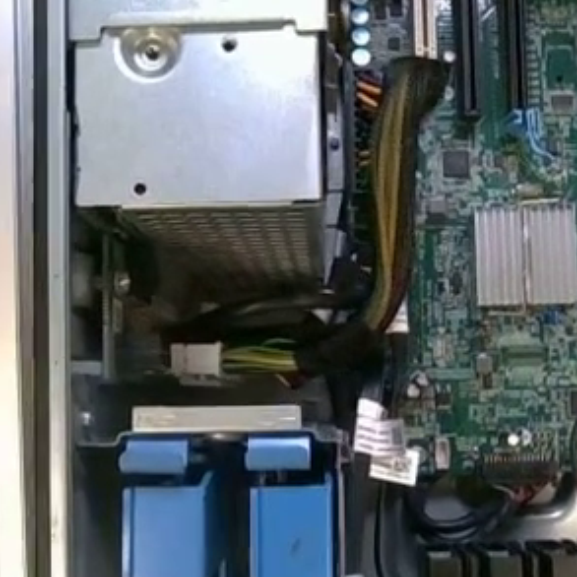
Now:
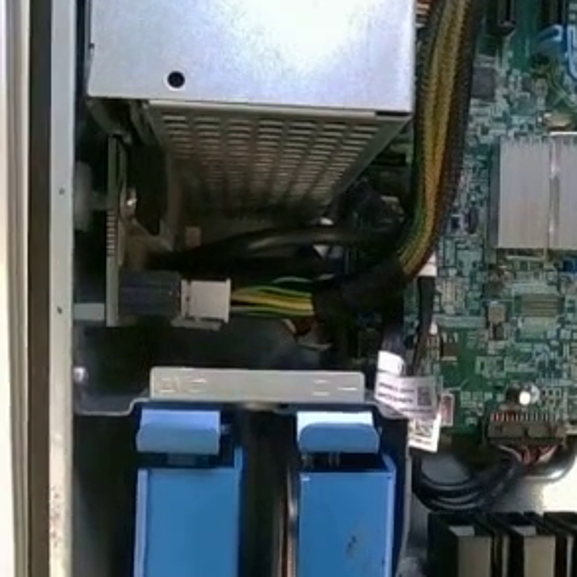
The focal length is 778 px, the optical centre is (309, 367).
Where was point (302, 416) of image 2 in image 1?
[251, 442]
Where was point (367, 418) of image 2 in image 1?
[304, 442]
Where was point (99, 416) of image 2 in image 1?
[94, 447]
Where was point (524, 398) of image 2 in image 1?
[513, 440]
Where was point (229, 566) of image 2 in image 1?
[198, 564]
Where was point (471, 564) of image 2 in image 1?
out of view
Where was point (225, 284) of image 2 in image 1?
[215, 346]
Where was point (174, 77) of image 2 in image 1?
[138, 187]
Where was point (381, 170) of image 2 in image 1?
[364, 245]
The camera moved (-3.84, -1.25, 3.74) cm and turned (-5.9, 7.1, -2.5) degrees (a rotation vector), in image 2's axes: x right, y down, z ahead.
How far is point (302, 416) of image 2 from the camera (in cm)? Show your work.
In image 1: (251, 442)
Lens distortion: small
With the camera's turn undone = (251, 442) rotated by (5.9, -7.1, 2.5) degrees = (152, 357)
Parallax in x = 152 - 302 = -150 px
Pixels from centre = 152 - 309 = -157 px
Depth = (focal length * move right - pixels from centre * move ahead) / parallax = (778 * (-3.84) - (-157) * 3.74) / (-150) = (-2987.52 - (-587.18)) / (-150) = -2400.34 / (-150) = 16.0 cm
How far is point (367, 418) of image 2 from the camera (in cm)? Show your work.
In image 1: (304, 442)
Lens distortion: small
With the camera's turn undone = (304, 442) rotated by (5.9, -7.1, 2.5) degrees = (206, 359)
Parallax in x = 206 - 367 = -161 px
Pixels from centre = 206 - 309 = -103 px
Depth = (focal length * move right - pixels from centre * move ahead) / parallax = (778 * (-3.84) - (-103) * 3.74) / (-161) = (-2987.52 - (-385.22)) / (-161) = -2602.3 / (-161) = 16.2 cm
